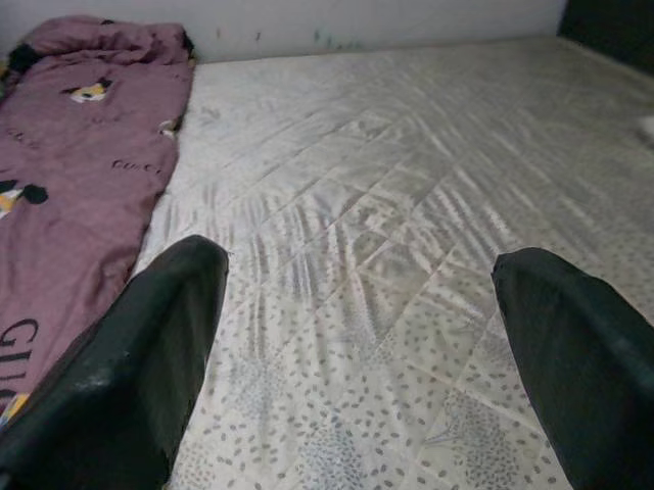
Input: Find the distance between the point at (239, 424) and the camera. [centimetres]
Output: roughly 45.5 cm
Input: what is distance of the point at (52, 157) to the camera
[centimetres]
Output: roughly 83.7 cm
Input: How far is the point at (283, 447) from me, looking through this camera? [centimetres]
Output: roughly 43.5 cm
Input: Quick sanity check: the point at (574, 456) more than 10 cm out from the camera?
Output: no
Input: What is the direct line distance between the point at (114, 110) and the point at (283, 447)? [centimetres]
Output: roughly 88.9 cm
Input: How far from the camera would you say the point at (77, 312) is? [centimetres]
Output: roughly 52.6 cm
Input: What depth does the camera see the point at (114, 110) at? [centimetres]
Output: roughly 98.7 cm
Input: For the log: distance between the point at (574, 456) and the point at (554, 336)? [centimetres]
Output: roughly 2.1 cm
